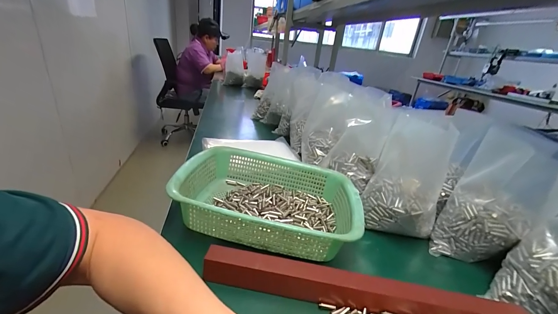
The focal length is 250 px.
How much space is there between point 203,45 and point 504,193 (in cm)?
210.1

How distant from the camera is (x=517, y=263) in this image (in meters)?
0.35

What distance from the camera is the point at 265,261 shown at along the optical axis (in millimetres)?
322

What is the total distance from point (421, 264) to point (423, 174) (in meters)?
0.17

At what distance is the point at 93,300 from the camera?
2.007ft

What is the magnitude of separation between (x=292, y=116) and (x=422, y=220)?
487 mm

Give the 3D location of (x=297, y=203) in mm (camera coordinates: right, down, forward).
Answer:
(34, 85, 463)

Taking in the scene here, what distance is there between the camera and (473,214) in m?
0.41

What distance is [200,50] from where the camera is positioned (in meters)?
2.00

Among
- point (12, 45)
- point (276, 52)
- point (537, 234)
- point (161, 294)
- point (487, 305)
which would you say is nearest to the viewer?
point (161, 294)

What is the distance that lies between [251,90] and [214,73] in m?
0.68

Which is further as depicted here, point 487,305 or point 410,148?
point 410,148

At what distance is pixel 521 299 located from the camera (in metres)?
0.34

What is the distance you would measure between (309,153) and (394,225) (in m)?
0.28

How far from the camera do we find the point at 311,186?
53.4cm

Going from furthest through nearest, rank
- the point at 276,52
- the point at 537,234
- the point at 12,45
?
1. the point at 276,52
2. the point at 12,45
3. the point at 537,234

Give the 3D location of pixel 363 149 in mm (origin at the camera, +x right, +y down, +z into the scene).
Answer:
(180, -17, 537)

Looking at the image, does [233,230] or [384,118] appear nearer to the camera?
[233,230]

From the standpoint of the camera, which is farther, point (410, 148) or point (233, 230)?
point (410, 148)

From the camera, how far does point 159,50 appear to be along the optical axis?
186.9 centimetres

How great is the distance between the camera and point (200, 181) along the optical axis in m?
0.47

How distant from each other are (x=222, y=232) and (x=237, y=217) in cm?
5.7

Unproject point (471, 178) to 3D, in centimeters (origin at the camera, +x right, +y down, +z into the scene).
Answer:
(33.3, 3.6, 43.8)
